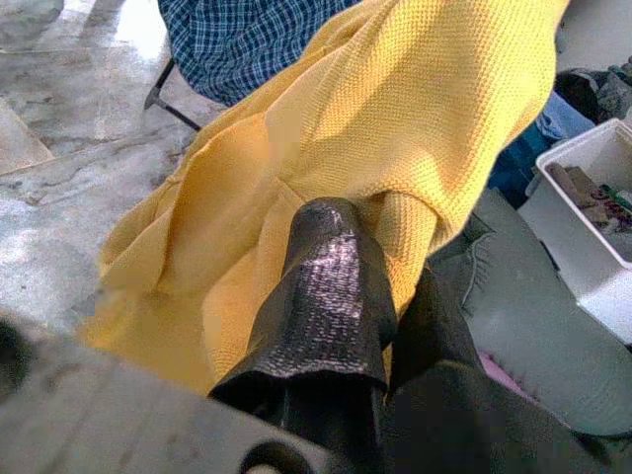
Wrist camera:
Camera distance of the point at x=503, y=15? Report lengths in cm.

7.9

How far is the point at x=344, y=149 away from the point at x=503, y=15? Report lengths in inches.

1.7

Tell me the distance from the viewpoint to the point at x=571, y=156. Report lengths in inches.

26.5

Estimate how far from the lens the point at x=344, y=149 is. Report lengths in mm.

103

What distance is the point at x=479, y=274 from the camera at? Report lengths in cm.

60.7

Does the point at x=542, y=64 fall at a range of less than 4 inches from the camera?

yep

